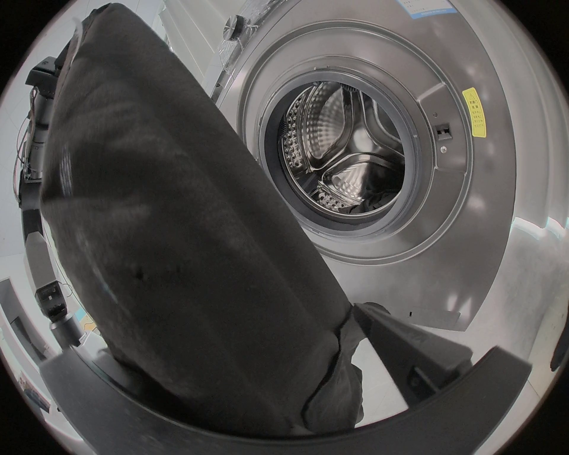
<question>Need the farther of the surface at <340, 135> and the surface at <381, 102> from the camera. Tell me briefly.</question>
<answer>The surface at <340, 135> is the farther one.</answer>
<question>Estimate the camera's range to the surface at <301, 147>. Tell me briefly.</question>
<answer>That's 56.9cm.</answer>
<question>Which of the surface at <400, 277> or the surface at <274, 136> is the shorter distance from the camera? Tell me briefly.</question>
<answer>It looks like the surface at <400, 277> is nearer.</answer>
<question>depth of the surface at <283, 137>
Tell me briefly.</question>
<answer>About 34.1cm.</answer>
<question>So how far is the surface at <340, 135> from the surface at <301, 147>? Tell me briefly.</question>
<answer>17.0cm</answer>
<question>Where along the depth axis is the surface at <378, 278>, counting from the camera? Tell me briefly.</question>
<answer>30.4cm from the camera.</answer>
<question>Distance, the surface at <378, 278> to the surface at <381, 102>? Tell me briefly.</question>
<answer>Somewhere around 33.0cm.</answer>
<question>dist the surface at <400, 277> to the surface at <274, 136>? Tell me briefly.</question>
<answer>Straight line: 40.2cm.</answer>
